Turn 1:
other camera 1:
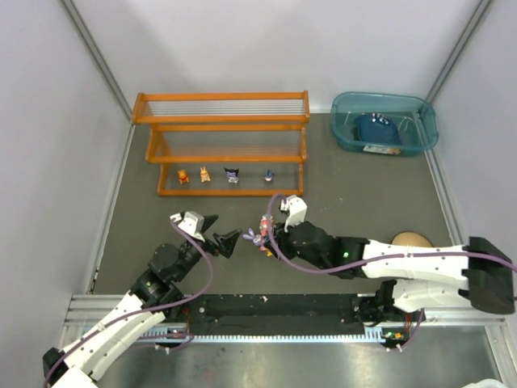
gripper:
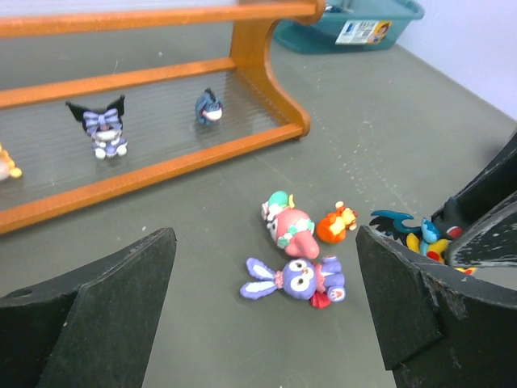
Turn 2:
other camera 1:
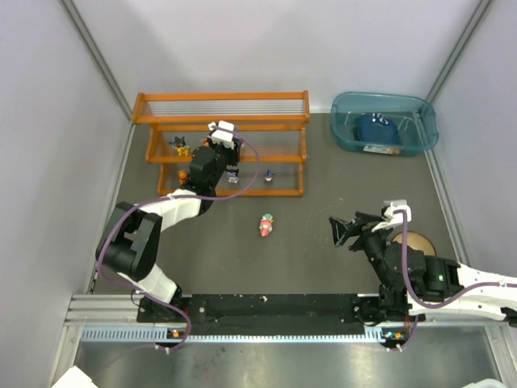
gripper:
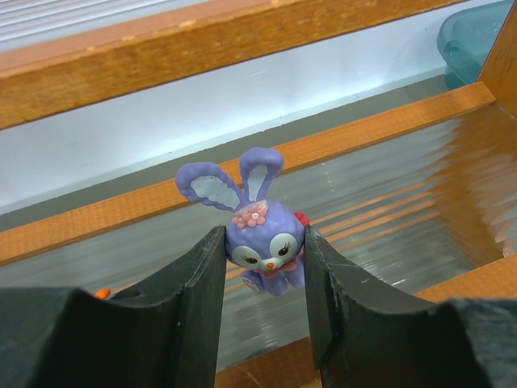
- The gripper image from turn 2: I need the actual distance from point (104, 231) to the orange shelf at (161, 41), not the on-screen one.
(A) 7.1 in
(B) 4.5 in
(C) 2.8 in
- (A)
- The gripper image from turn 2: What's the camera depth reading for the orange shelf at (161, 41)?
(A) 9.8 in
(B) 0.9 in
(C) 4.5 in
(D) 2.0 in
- (D)
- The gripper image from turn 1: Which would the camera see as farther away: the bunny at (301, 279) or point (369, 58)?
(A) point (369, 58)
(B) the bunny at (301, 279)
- (A)
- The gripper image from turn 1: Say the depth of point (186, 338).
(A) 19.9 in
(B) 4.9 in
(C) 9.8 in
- (C)
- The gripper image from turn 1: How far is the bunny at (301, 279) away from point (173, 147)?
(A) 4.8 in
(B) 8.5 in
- (B)
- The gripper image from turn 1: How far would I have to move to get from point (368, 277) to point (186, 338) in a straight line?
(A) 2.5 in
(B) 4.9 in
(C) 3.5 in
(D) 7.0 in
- (D)
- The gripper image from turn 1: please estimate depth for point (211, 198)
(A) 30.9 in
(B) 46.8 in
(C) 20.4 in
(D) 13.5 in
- (D)
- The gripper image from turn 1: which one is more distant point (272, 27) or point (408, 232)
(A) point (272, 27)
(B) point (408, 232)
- (A)
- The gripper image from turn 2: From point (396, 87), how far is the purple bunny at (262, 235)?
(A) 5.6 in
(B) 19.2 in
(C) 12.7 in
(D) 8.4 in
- (B)
